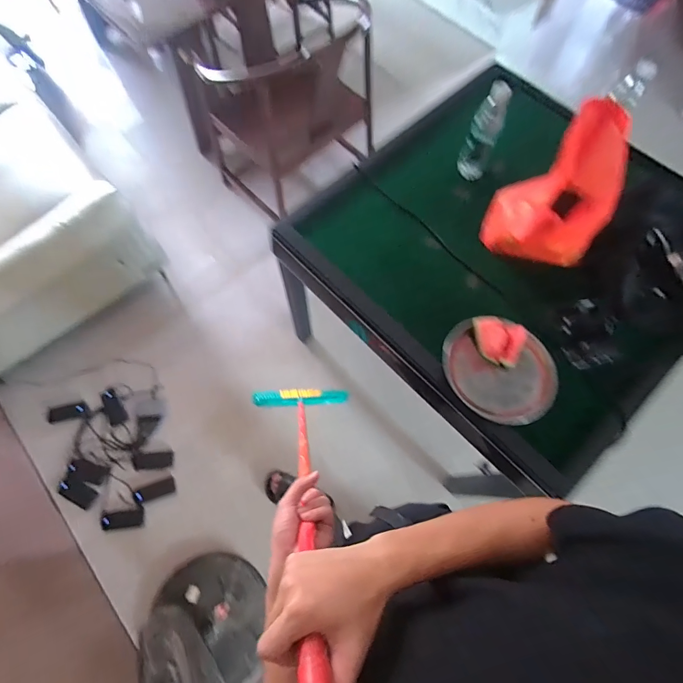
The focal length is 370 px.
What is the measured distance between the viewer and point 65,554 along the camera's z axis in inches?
45.50

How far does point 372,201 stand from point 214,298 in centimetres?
89.3

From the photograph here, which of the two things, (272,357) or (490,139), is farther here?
(272,357)

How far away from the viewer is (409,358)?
87.7 cm

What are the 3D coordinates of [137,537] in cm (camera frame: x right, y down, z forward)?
(-77.1, 74.1, 134.3)

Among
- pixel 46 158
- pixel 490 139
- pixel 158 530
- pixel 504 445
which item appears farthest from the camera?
pixel 46 158

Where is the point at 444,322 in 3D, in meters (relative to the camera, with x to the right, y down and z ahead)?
(0.287, -0.050, 1.063)

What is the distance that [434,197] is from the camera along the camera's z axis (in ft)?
3.719

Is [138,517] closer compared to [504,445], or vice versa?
[504,445]

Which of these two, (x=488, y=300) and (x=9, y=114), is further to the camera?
(x=9, y=114)

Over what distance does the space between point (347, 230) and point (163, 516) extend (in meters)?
1.264

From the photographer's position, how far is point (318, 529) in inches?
18.07

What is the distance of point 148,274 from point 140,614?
4.404 ft

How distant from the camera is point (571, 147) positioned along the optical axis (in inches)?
33.60

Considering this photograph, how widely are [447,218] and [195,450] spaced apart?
4.238ft

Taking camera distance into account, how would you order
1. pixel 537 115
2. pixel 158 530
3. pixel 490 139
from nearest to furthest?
pixel 490 139 < pixel 537 115 < pixel 158 530

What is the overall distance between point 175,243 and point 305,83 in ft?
3.112

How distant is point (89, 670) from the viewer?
1.044m

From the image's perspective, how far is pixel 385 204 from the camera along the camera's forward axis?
1.094m

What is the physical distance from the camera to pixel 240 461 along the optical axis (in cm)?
152.7

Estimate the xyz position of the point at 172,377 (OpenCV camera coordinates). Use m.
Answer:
(-0.740, 0.159, 1.592)

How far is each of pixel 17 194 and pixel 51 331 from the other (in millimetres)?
590

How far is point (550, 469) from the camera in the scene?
2.516 feet
